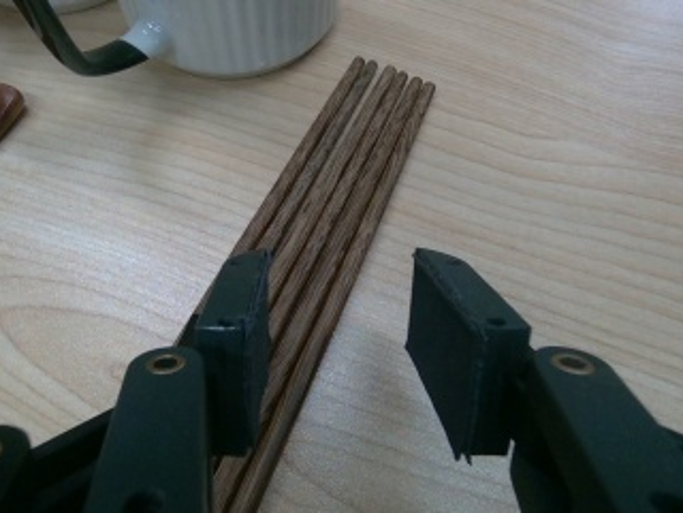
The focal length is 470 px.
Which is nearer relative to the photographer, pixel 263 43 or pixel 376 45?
pixel 263 43

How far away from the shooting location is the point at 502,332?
72 mm

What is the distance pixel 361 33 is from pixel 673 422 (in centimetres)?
16.7

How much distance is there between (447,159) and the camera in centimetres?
16.3

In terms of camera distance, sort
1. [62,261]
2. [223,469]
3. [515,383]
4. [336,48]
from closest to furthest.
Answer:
[515,383]
[223,469]
[62,261]
[336,48]

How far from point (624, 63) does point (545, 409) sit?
7.15 inches

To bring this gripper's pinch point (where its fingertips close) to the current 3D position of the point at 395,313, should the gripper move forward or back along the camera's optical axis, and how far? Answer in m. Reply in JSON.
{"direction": "forward", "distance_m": 0.023}

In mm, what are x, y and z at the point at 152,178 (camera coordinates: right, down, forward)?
(-63, -26, 150)

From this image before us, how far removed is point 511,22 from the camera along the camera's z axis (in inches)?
7.83

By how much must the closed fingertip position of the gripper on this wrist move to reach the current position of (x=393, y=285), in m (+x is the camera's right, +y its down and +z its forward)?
(0.016, 0.002, 0.027)

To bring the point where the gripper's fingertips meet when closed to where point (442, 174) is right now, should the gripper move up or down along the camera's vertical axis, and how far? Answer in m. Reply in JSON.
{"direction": "up", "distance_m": 0.034}

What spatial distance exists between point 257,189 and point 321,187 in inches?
0.85

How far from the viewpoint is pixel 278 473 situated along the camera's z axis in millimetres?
114

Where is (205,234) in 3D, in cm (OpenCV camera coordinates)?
(-4.3, -0.7, 14.2)

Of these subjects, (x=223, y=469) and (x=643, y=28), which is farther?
(x=643, y=28)

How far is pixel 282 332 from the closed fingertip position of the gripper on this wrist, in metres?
0.024

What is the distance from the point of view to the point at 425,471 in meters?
0.118

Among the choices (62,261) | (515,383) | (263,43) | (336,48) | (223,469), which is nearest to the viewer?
(515,383)

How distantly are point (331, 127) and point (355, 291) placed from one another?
0.061 m

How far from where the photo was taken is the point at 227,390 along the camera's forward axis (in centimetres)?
7.0

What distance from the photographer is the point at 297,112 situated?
168mm

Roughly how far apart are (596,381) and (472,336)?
0.056ft

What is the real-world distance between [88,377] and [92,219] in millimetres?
51

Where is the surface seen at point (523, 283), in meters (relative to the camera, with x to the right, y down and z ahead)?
(0.054, 0.008, 0.144)

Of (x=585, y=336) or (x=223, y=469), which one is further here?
(x=585, y=336)

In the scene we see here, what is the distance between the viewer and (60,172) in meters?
0.148

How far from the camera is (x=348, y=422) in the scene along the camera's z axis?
4.77 inches
